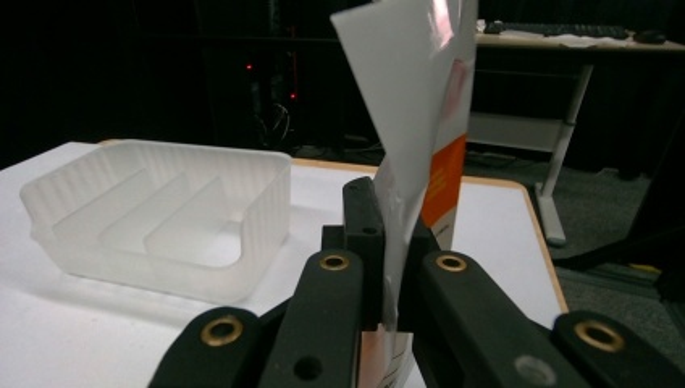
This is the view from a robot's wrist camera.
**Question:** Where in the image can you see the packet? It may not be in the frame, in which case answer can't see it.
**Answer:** (420,146)

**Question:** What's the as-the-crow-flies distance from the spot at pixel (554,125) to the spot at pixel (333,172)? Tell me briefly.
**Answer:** Straight line: 1383 millimetres.

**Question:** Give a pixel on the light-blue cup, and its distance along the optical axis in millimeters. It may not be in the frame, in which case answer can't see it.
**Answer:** can't see it

